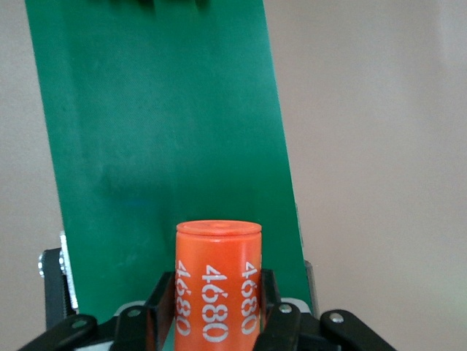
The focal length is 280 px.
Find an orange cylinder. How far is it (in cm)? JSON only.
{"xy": [217, 257], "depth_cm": 12.6}
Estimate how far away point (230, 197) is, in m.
0.192
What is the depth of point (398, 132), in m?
0.315
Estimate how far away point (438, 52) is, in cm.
33.1
